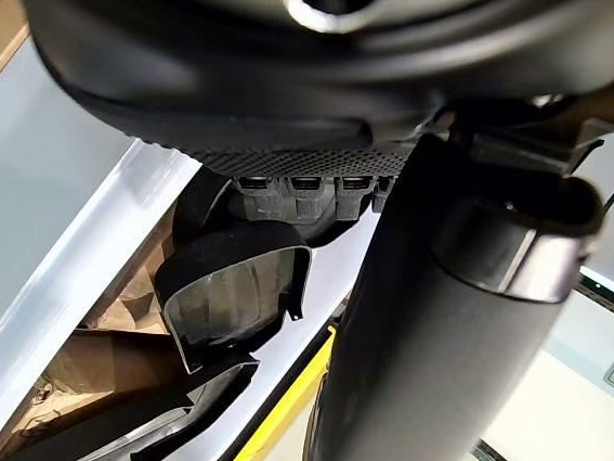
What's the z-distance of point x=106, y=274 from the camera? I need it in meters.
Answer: 0.186
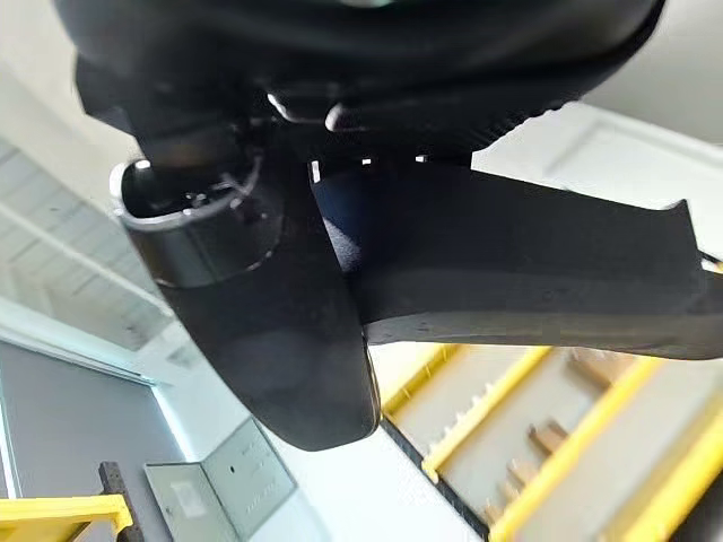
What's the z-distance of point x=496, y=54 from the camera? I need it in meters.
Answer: 0.054
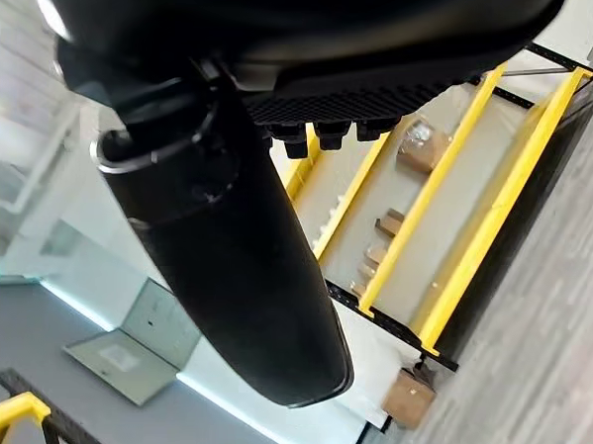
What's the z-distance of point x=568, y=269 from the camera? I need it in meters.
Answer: 1.138
